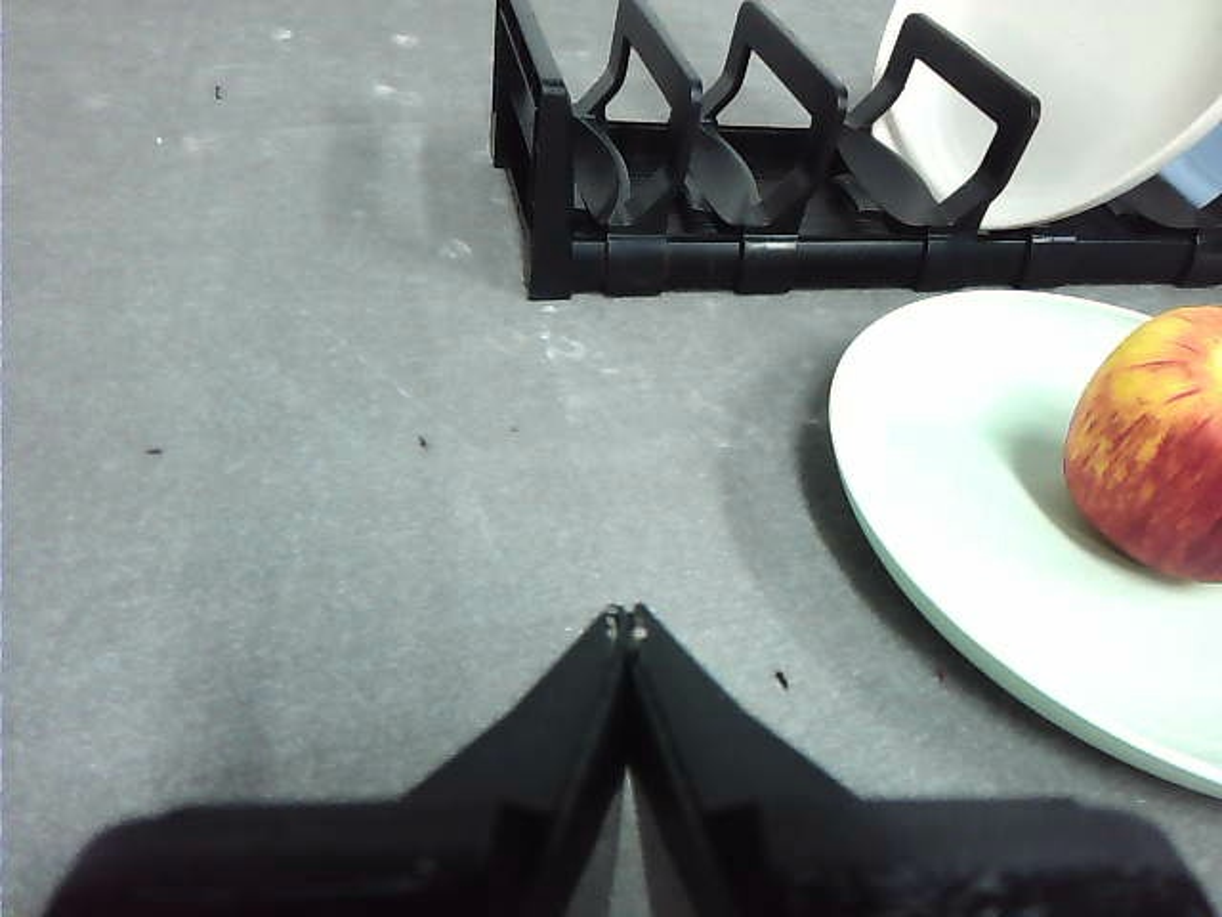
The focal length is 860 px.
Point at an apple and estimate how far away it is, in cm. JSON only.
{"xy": [1156, 440], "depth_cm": 22.7}
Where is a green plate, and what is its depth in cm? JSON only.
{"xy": [936, 461], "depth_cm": 28.4}
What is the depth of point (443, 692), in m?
0.205
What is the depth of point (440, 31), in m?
0.508
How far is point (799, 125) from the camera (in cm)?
48.6
